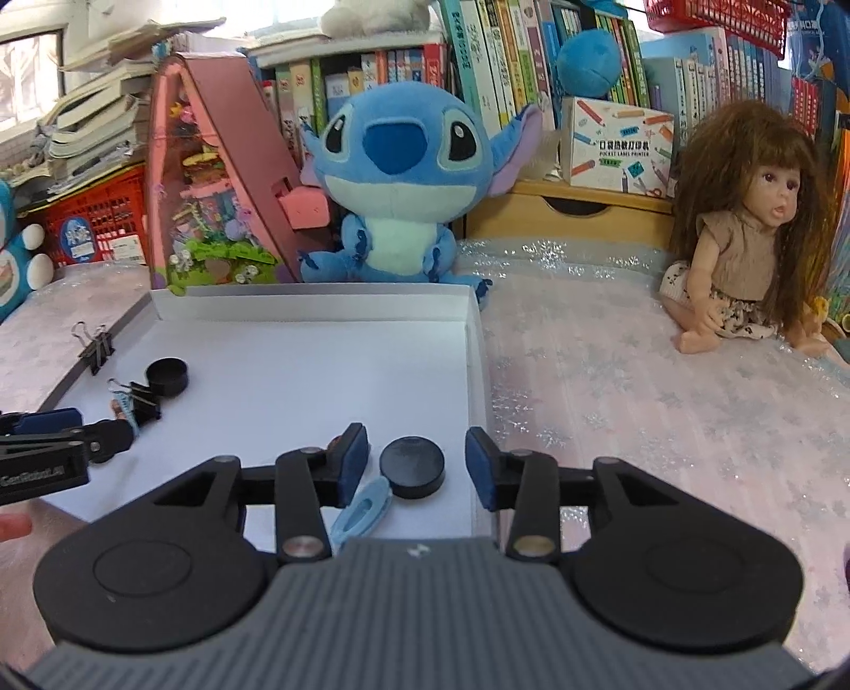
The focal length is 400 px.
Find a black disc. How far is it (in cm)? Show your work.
Pixel: (411, 460)
Endpoints: (380, 467), (444, 467)
Size in pixels = 444 − 380 = 64 px
Physical size ≈ 3.2 cm
Depth = focal length × physical size ÷ size in pixels = 400 × 3.2 ÷ 64 = 20.0 cm
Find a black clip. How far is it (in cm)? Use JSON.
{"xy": [99, 348], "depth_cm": 24.1}
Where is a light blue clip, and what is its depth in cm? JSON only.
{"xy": [370, 501], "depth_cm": 17.7}
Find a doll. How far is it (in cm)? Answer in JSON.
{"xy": [750, 240], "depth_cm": 26.4}
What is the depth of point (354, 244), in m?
0.316
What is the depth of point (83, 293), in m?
0.387
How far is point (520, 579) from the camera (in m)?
0.048
